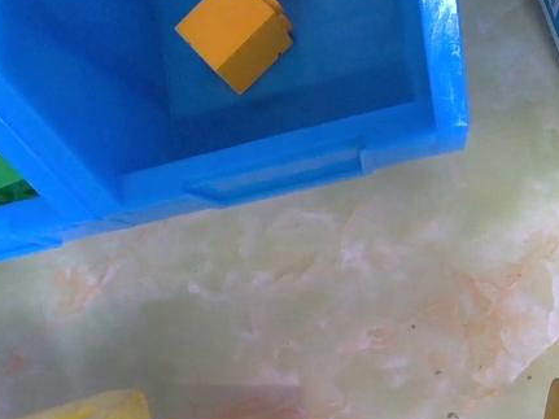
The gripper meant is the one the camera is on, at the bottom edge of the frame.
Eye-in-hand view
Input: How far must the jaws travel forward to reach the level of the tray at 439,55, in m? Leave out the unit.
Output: 0.10
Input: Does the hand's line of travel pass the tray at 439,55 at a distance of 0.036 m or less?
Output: nope
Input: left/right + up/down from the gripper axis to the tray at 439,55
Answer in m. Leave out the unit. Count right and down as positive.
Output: [0.03, -0.05]
